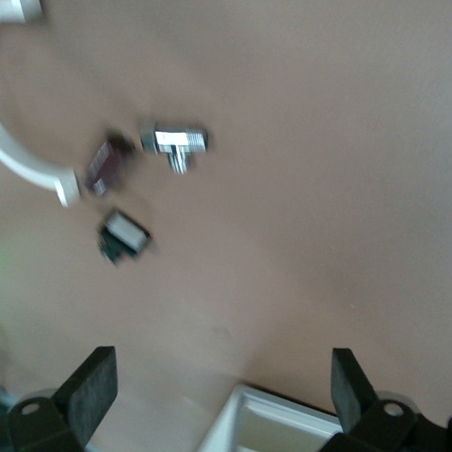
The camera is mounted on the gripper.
1. Between the silver metal fitting at pixel column 175, row 143 and the dark brown block at pixel column 104, row 167, which has the smaller pixel column number, counting from the image's left edge: the silver metal fitting at pixel column 175, row 143 or the dark brown block at pixel column 104, row 167?
the dark brown block
2. Suppose the arm on whichever side of the frame is closer handles the dark brown block at pixel column 104, row 167. Is that the left-side arm?
yes
